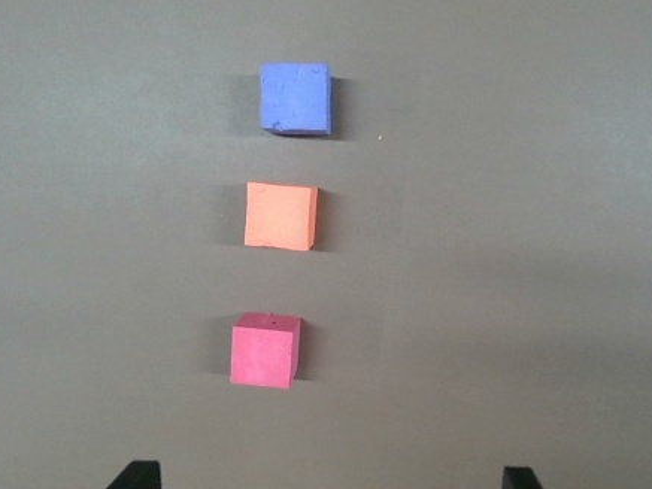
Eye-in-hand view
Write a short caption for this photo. Three coloured blocks in a column
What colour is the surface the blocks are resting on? Grey
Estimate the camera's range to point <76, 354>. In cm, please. About 64.6 centimetres from the camera.
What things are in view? A blue cube, an orange cube, a pink cube and two black gripper tips can be seen on a plain grey surface.
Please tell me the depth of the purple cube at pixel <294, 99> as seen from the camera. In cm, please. Looks like 54.0 centimetres.
